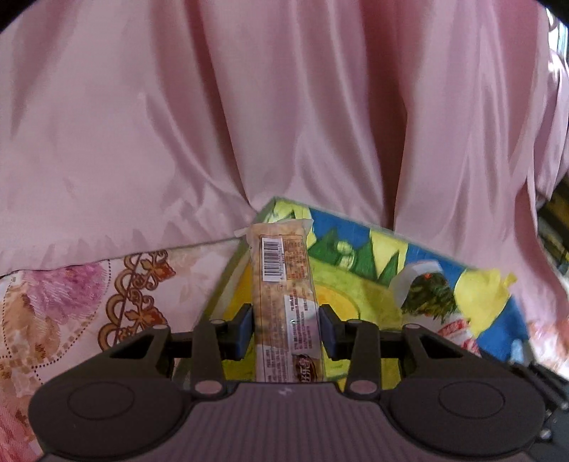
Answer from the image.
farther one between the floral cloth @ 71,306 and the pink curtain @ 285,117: The pink curtain
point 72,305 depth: 6 inches
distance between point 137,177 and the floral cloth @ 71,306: 7 inches
